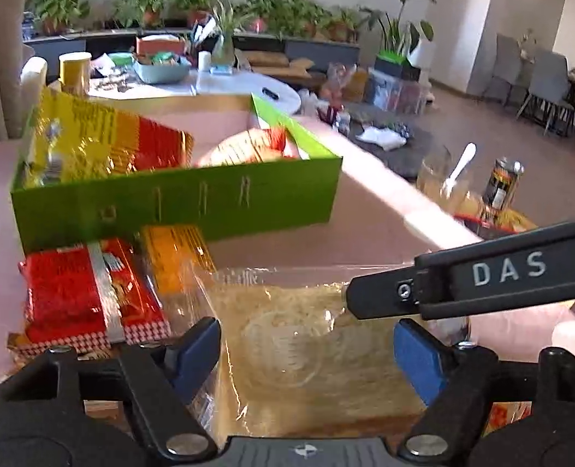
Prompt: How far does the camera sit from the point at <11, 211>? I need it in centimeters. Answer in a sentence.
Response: The picture puts the point at <11, 211> at a depth of 33.0 centimetres.

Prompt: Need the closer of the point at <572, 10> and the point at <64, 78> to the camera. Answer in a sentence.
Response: In this photo, of the point at <572, 10> and the point at <64, 78>, the one closer to the camera is the point at <64, 78>.

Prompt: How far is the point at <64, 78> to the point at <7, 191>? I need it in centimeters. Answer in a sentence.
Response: The estimated distance from the point at <7, 191> to the point at <64, 78> is 70.5 centimetres.

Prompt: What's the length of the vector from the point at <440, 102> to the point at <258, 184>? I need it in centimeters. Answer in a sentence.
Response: The point at <258, 184> lies at a distance from the point at <440, 102> of about 381.4 centimetres.

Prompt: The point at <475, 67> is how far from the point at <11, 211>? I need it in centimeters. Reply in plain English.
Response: Straight-line distance, the point at <11, 211> to the point at <475, 67>: 467.6 centimetres.

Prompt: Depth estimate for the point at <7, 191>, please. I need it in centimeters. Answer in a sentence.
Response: The z-distance from the camera to the point at <7, 191> is 35.7 centimetres.

